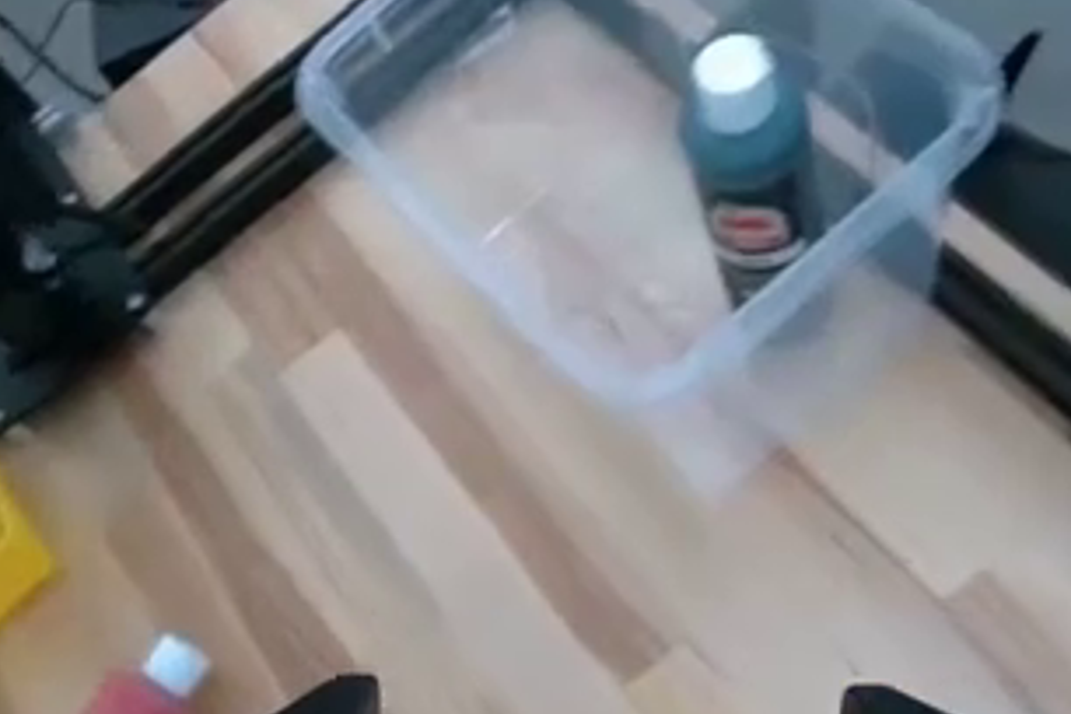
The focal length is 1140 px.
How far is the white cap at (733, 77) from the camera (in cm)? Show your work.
Real size ≈ 3.3 cm
Opposite edges: (733, 36), (733, 131)
Apparent size = 131 − 36 = 95 px
Distance from the camera = focal length × real size / apparent size = 1140 × 3.3 / 95 = 39.6 cm
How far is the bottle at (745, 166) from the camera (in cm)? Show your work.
Real size ≈ 4.4 cm
Opposite edges: (697, 181), (811, 147)
Apparent size = √((811 − 697)² + (181 − 147)²) = 119 px
Distance from the camera = focal length × real size / apparent size = 1140 × 4.4 / 119 = 42.2 cm
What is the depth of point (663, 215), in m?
0.600
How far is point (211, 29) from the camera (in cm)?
76.3
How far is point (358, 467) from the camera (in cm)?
60.3
